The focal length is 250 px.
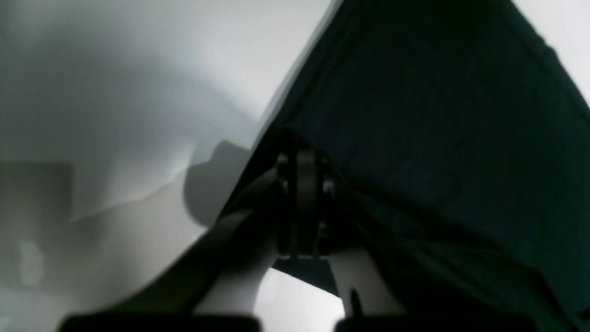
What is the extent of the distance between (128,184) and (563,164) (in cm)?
39.4

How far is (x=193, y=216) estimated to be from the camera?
14.2 cm

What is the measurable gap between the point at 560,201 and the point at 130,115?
38.9 cm

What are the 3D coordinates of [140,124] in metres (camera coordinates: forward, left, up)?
(0.139, 0.089, 0.025)

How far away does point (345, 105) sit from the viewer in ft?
0.595

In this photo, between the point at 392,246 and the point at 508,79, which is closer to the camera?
the point at 392,246

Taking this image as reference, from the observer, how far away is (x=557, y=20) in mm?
277

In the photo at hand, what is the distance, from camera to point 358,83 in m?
0.187

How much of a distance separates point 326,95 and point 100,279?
169 millimetres

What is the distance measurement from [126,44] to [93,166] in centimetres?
7.0

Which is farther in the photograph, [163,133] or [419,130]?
[419,130]

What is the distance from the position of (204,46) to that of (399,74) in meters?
0.146

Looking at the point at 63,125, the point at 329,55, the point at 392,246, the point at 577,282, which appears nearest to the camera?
the point at 392,246

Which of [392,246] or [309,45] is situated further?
[309,45]

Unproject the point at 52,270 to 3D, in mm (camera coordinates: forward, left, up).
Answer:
(121, 122, -50)

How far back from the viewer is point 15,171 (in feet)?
0.397

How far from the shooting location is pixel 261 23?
0.166 metres

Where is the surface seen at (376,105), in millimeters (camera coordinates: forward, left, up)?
(191, -58, 48)

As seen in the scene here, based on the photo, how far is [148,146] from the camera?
0.456 ft

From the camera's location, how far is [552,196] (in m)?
0.252

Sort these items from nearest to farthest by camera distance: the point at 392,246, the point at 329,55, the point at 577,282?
the point at 392,246, the point at 329,55, the point at 577,282

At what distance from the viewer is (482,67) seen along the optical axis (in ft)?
0.763

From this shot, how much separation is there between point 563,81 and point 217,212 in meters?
0.383
